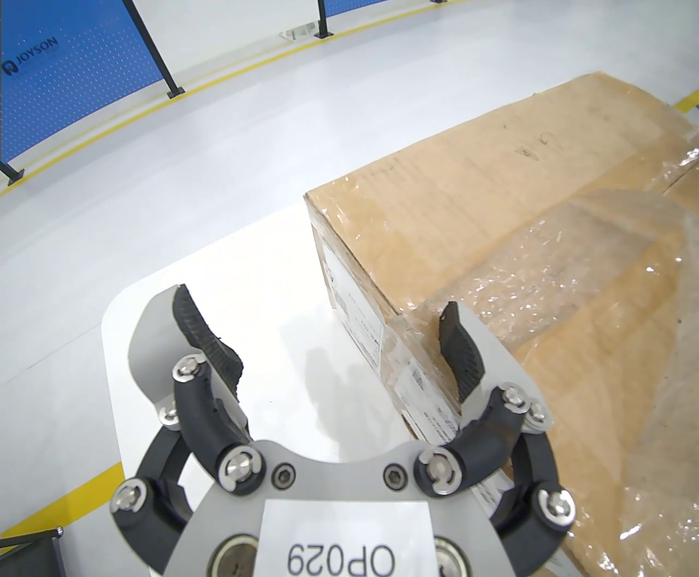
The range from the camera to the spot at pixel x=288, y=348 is 11.1 in.
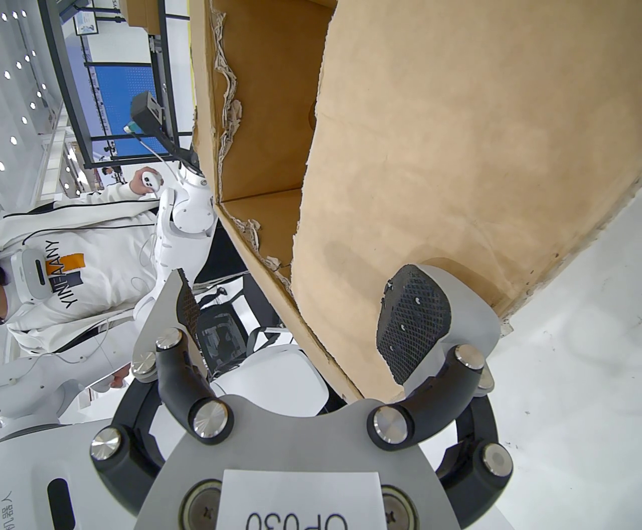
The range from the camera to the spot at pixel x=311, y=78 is 11.0 in.
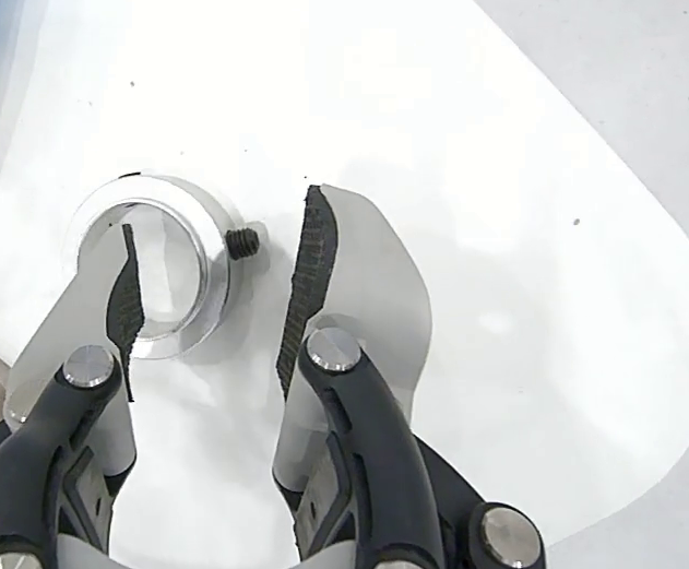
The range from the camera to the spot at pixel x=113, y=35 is 5.3 in.
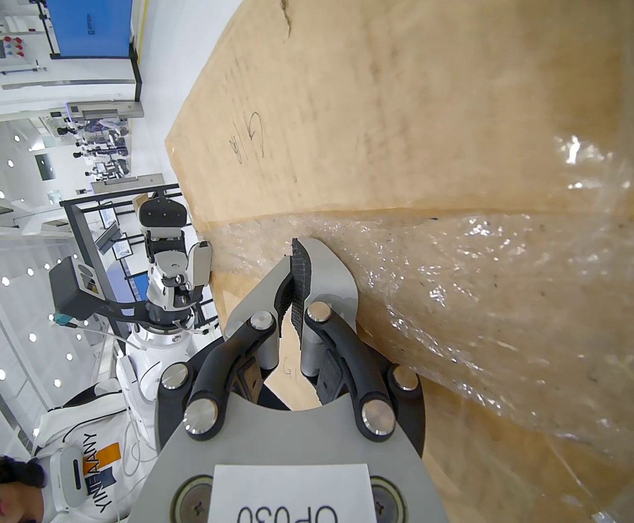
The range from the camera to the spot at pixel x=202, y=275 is 9.8 in.
